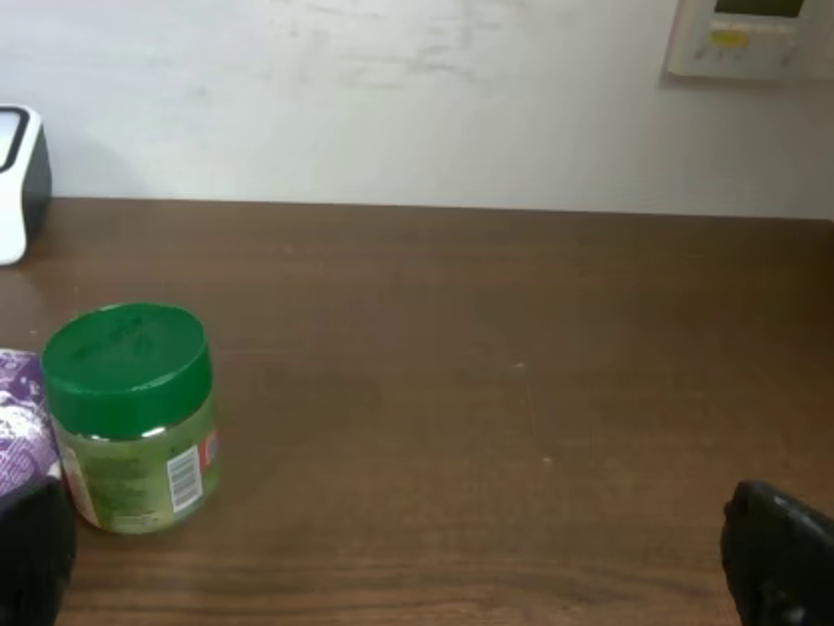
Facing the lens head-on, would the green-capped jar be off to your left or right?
right
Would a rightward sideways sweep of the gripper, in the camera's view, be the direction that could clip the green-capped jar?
no
